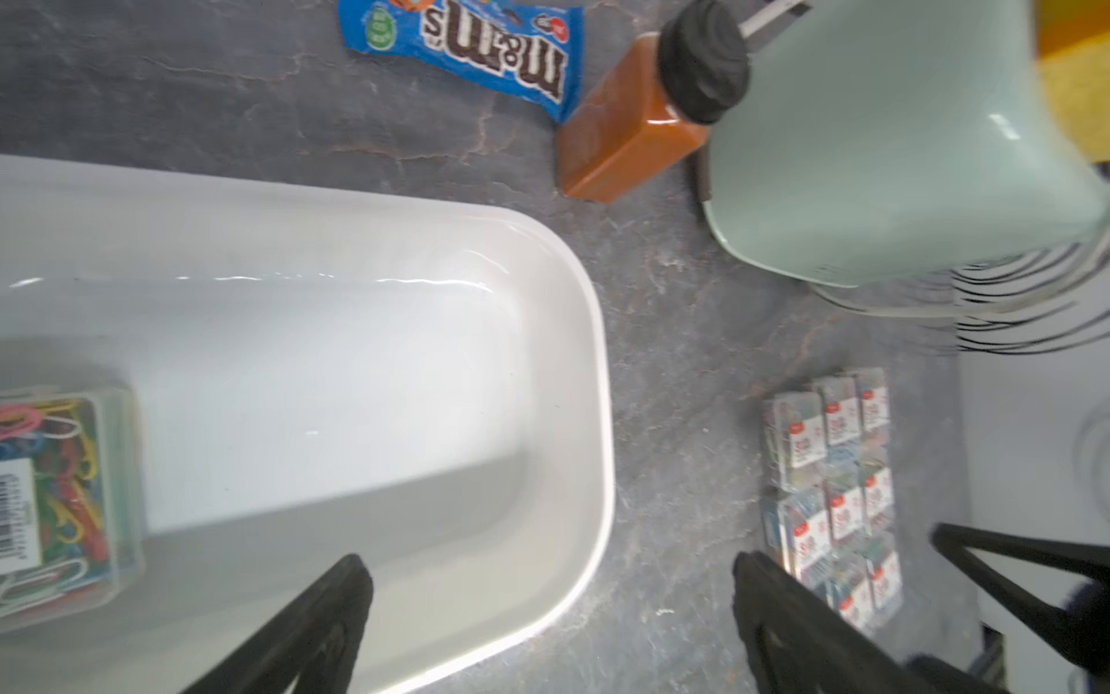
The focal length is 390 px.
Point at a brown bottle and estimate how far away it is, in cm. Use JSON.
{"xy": [676, 80], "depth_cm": 15.9}
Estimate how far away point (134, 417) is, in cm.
15.1
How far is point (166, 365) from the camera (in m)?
0.156
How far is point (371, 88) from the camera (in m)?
0.198
